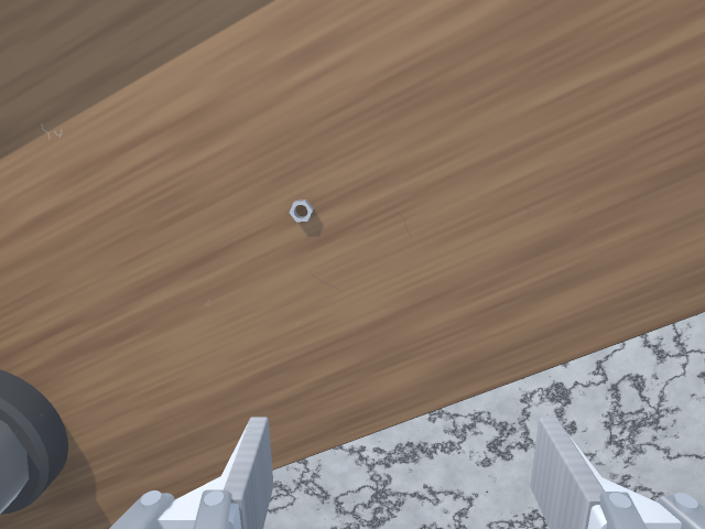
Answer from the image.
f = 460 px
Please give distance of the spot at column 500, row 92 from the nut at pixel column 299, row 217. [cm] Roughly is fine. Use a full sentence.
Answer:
The estimated distance from the nut at pixel column 299, row 217 to the spot at column 500, row 92 is 11 centimetres.
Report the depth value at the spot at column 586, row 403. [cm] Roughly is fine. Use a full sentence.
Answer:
The spot at column 586, row 403 is at a depth of 108 centimetres.
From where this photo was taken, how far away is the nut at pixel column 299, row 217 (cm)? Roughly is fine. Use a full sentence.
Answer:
The z-distance from the camera to the nut at pixel column 299, row 217 is 22 centimetres.
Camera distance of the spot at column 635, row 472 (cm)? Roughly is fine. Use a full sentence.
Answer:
From the viewpoint of this photo, the spot at column 635, row 472 is 113 centimetres away.
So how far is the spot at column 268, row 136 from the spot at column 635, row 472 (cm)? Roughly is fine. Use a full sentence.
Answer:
Between the spot at column 268, row 136 and the spot at column 635, row 472, the distance is 130 centimetres.
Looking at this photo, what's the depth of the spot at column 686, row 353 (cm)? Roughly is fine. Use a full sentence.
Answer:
The camera sees the spot at column 686, row 353 at a depth of 102 centimetres.
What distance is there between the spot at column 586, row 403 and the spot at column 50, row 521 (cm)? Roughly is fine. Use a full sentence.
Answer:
Measured in 3D, the distance from the spot at column 586, row 403 to the spot at column 50, row 521 is 109 centimetres.
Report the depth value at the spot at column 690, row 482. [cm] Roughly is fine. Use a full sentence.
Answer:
The spot at column 690, row 482 is at a depth of 113 centimetres.
